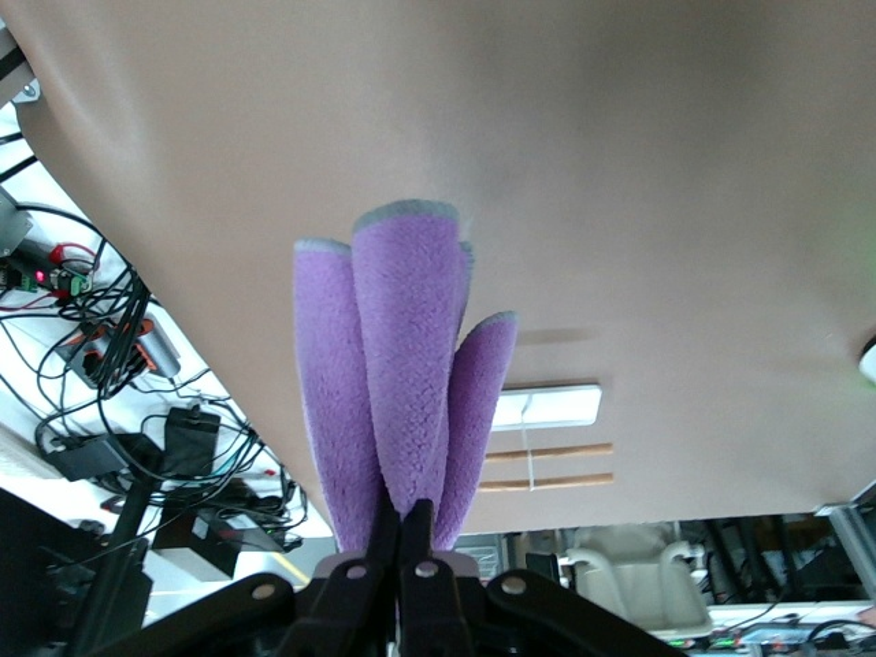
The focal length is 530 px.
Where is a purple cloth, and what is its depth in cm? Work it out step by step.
Location: (405, 242)
Edges: (401, 201), (431, 498)
Size in pixels = √((431 - 401)² + (498 - 201)²) = 299 px
Real size ≈ 9.0 cm
Distance = focal length × real size / size in pixels = 530 × 9.0 / 299 = 16.0 cm
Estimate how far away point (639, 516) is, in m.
1.064
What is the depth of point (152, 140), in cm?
47.1
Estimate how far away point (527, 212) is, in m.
0.532
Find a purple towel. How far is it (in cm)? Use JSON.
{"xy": [326, 315], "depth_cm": 17.1}
